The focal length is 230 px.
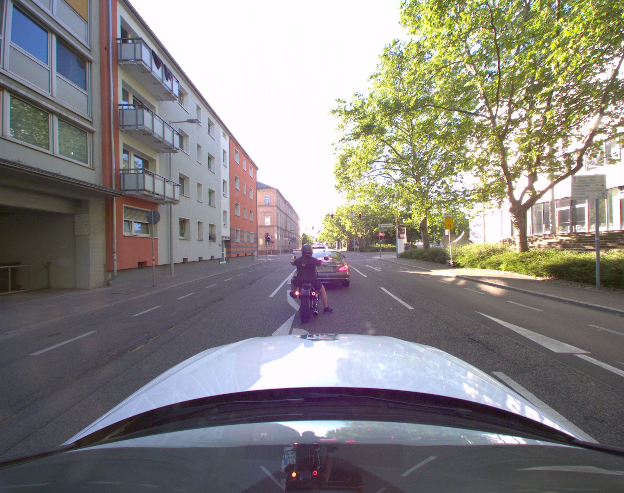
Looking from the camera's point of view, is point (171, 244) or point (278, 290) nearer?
point (278, 290)

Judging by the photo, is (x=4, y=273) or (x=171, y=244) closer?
(x=4, y=273)

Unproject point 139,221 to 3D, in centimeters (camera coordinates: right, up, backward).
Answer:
(-864, 113, -1141)

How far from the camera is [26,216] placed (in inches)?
358

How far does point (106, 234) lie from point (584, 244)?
25195mm

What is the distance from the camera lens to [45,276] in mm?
9062

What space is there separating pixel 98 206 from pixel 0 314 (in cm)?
476

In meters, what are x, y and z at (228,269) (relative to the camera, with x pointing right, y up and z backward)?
(-6.34, -1.73, -16.87)

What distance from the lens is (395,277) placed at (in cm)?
1103

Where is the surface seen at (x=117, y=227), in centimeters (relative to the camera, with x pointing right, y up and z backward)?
(-841, 72, -987)

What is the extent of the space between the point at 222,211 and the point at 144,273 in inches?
399

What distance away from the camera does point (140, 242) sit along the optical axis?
1114cm

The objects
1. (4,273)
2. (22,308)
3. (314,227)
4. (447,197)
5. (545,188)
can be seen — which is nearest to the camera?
(22,308)

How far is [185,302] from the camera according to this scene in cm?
697

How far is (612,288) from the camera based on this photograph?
7012mm

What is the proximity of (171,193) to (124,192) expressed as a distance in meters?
2.06

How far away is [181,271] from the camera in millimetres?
14654

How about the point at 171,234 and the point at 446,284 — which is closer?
the point at 446,284

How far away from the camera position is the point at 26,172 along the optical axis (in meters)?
6.24

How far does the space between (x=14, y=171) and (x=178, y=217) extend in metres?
8.13

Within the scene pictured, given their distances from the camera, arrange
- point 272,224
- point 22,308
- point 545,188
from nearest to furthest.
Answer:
point 22,308 < point 545,188 < point 272,224

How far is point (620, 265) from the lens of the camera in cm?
714

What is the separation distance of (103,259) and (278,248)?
1604 inches
